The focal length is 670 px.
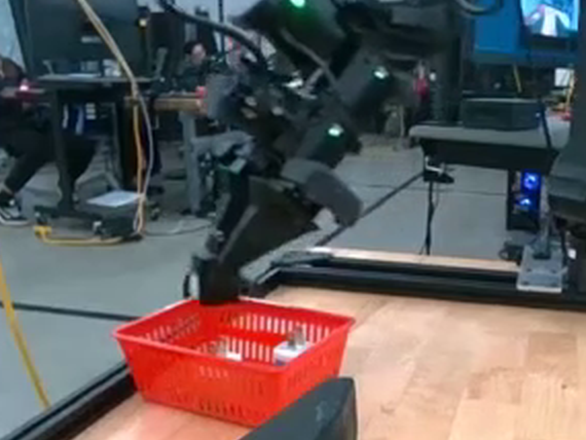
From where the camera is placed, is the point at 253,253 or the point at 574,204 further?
the point at 574,204

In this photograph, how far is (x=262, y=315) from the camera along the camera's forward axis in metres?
0.594

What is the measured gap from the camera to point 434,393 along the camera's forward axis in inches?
20.74

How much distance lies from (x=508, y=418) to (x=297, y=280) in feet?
1.242

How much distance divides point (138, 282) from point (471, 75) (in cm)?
265.3

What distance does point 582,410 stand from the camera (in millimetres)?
481

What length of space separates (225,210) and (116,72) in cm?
414.5

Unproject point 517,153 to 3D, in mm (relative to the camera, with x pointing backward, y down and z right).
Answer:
(-1119, -118, 386)

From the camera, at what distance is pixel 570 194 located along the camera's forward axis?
2.180ft

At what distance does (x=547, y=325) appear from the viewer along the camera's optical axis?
65.3 centimetres

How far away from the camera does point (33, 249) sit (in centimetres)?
426.4

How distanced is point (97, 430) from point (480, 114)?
93.5 cm

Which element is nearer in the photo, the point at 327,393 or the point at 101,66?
the point at 327,393

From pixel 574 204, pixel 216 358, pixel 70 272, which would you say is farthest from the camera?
pixel 70 272

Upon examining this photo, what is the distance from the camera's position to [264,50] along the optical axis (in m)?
0.520

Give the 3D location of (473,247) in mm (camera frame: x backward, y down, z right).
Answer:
(-3286, 136, 914)

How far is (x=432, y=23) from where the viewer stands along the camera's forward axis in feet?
1.713

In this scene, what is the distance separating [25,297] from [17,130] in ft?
4.810

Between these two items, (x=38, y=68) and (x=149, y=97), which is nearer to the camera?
(x=38, y=68)

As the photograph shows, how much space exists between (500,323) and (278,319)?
0.793 ft

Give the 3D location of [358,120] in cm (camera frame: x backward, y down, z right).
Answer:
(-52.3, -7.6, 5.2)

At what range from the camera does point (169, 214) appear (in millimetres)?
4963

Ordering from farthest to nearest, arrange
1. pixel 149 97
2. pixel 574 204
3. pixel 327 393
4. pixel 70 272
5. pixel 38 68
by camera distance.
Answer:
pixel 149 97, pixel 38 68, pixel 70 272, pixel 574 204, pixel 327 393
